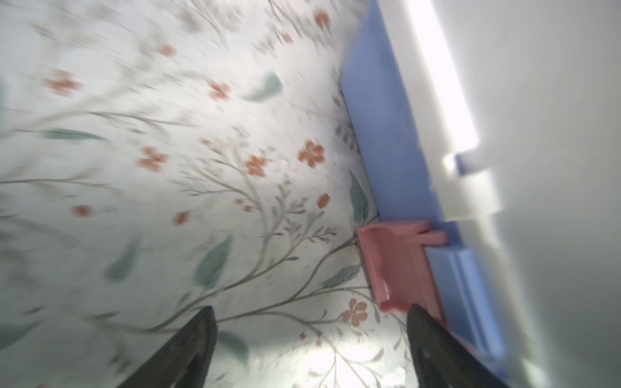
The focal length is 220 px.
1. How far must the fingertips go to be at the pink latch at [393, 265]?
5 cm
